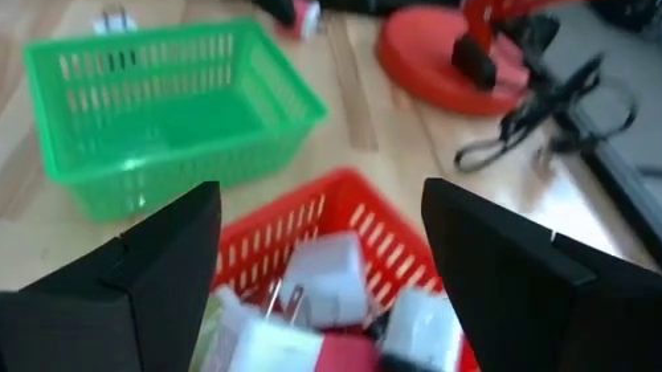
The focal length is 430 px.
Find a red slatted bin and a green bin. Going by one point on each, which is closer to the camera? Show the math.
Red slatted bin: at (336, 204), depth ≈ 23.7 cm
Green bin: at (178, 106), depth ≈ 31.4 cm
Compare the depths: 23.7 < 31.4
Closer to the camera: red slatted bin
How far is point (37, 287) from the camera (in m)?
0.060
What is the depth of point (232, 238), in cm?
19.4
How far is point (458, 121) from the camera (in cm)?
36.9
